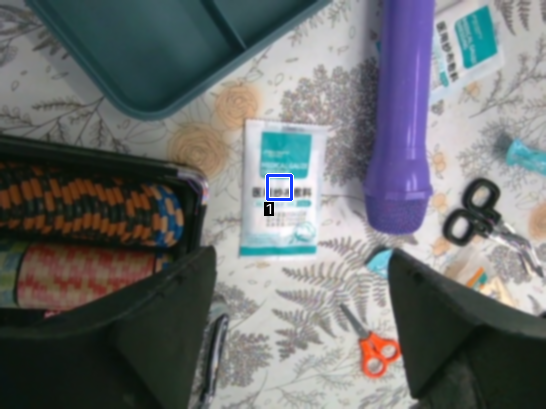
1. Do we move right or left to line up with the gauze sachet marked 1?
left
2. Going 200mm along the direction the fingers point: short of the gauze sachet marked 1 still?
no
